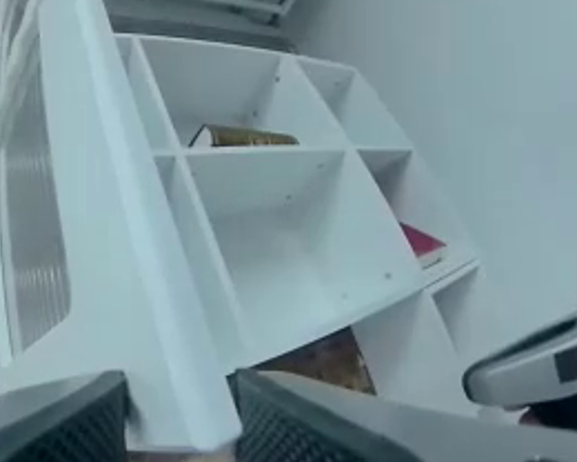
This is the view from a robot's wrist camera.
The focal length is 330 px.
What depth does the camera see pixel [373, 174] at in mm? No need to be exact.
~952mm.
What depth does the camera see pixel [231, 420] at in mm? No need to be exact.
~101mm.
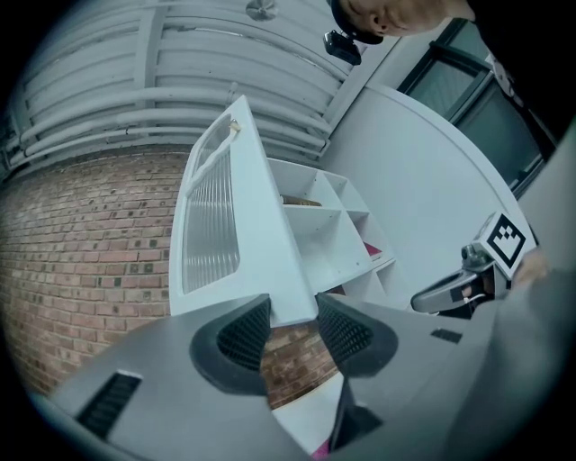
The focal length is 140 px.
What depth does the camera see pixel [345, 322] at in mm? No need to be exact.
~72mm.
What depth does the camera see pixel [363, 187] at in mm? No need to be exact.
~1137mm.
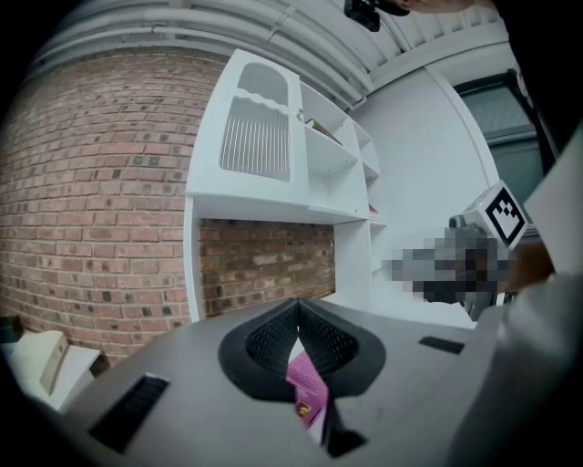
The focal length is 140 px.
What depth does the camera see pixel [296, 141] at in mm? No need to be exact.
~371mm.
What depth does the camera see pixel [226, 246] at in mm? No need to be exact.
~533mm.
